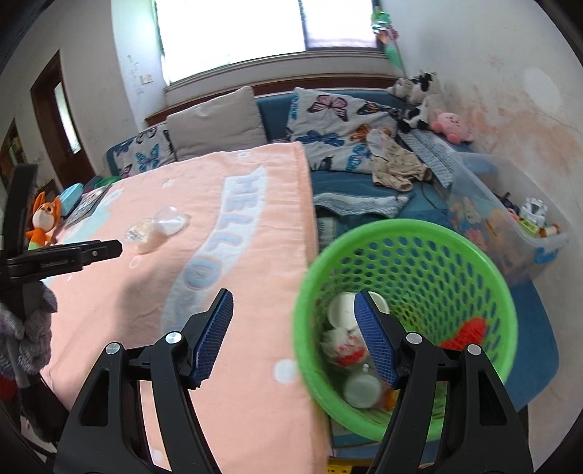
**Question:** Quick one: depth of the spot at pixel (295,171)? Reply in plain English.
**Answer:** The camera's distance to the spot at pixel (295,171) comes out to 43.8cm.

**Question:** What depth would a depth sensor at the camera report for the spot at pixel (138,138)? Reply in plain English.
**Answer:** The scene depth at the spot at pixel (138,138) is 114.5cm.

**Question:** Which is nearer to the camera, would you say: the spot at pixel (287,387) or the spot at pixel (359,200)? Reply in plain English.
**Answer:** Of the spot at pixel (287,387) and the spot at pixel (359,200), the lower depth value goes to the spot at pixel (287,387).

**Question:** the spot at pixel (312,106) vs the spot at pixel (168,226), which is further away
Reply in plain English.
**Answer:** Out of the spot at pixel (312,106) and the spot at pixel (168,226), the one further from the camera is the spot at pixel (312,106).

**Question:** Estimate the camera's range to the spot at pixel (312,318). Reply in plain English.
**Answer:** The spot at pixel (312,318) is at a depth of 21.4cm.

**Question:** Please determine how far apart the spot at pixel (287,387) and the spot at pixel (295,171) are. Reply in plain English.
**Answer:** Taking depth into account, the spot at pixel (287,387) and the spot at pixel (295,171) are 37.9cm apart.

